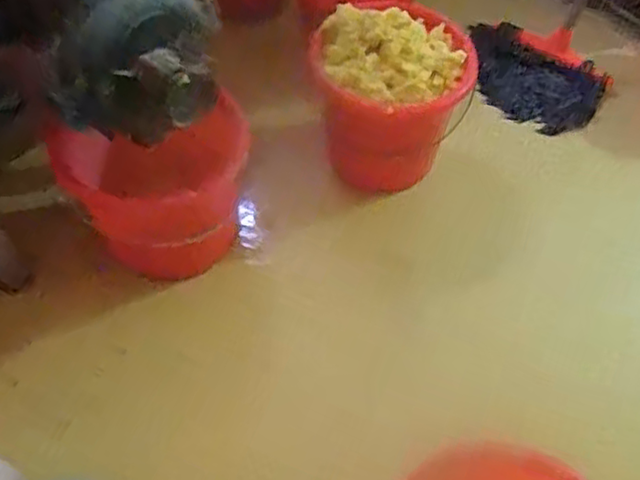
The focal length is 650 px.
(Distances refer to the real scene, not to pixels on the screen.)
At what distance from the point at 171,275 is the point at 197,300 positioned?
0.428ft

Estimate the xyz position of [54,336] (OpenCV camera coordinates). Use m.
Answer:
(-0.541, 0.197, 1.361)

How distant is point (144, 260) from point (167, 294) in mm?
155

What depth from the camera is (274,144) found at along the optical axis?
1512 mm

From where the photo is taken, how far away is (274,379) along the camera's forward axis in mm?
1401

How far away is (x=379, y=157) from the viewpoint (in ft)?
4.627

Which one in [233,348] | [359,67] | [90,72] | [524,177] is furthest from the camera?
[524,177]

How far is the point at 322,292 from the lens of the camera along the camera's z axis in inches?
61.20

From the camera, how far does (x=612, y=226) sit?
1.557 m

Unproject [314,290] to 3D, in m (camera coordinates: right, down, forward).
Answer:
(-0.011, 0.119, 1.531)

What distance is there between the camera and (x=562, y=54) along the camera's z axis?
5.226ft

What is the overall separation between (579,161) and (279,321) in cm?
82.0

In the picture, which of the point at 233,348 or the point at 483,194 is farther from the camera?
the point at 483,194

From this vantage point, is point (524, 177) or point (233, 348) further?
point (524, 177)

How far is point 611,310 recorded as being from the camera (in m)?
1.528

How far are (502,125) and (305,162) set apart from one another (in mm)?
505

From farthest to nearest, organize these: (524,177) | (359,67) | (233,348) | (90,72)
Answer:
(524,177)
(233,348)
(359,67)
(90,72)

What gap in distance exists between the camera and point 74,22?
92.1 centimetres

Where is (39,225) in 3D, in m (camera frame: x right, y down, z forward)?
(-0.544, -0.028, 1.299)

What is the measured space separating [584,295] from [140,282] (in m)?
1.034

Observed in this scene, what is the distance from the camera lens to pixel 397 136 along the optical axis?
53.37 inches

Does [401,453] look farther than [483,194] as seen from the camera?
No

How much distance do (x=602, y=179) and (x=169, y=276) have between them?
104.1cm
